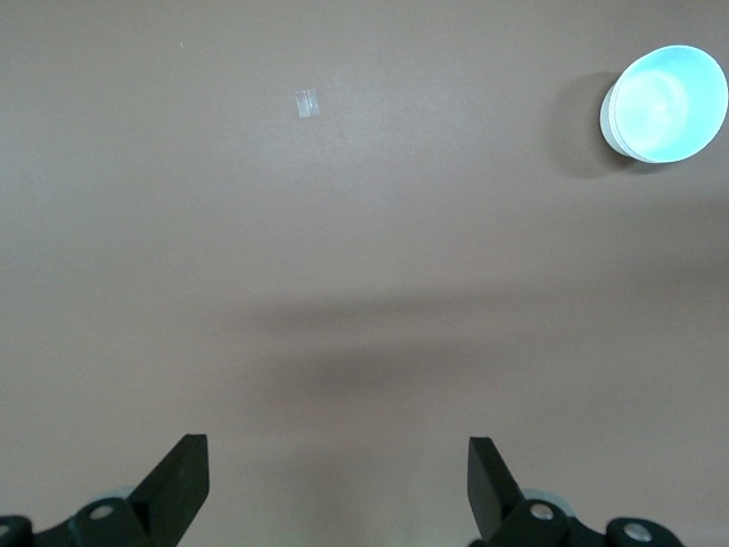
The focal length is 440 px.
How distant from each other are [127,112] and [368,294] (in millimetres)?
368

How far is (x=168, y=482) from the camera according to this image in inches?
4.71

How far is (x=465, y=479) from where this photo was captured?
609mm

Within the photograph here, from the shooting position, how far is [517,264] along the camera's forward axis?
0.556m

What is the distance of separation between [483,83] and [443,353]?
0.336 meters

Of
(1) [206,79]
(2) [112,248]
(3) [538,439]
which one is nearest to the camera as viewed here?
(1) [206,79]

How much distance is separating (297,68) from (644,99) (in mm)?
403

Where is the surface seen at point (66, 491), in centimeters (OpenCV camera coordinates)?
(-42.8, 30.3, 62.2)

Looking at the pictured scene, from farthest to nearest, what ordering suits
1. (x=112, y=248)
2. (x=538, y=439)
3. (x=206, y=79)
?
(x=538, y=439) → (x=112, y=248) → (x=206, y=79)

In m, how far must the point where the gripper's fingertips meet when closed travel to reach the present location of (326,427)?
0.460

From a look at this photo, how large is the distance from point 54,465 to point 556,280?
0.730 meters

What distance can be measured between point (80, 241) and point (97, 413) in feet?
0.775

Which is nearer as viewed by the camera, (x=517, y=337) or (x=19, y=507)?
(x=517, y=337)

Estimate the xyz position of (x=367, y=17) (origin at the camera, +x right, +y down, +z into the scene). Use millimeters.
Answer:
(-1, -301, 507)

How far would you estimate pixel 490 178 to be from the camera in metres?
0.537

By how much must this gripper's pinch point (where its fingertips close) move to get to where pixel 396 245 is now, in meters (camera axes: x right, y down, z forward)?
(0.046, -0.103, 0.389)

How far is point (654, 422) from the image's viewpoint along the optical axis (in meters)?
0.591

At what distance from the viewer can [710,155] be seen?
1.737 feet

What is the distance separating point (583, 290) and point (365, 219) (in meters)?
0.293

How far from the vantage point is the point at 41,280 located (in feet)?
1.858

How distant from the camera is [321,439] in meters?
0.602

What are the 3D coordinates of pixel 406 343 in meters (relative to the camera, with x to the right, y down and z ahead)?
(0.050, 0.085, 0.576)

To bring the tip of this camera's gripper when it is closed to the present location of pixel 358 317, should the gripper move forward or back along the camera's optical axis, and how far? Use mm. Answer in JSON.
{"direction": "forward", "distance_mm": 407}

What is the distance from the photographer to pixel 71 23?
51.1cm

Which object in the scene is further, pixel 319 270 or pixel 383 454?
pixel 383 454

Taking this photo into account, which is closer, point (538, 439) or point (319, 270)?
point (319, 270)

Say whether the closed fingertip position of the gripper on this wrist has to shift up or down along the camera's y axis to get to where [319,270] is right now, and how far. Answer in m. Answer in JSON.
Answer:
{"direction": "up", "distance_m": 0.072}
